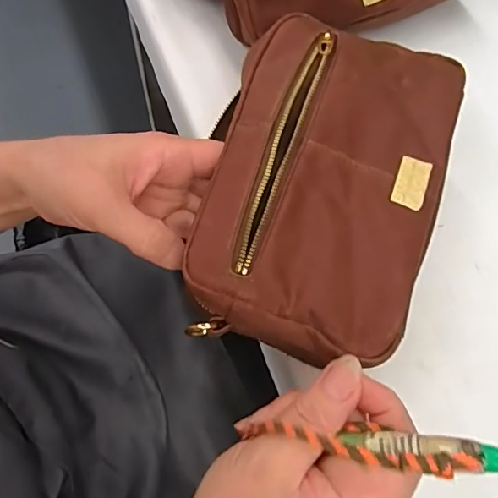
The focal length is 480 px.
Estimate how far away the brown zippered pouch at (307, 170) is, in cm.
26.1
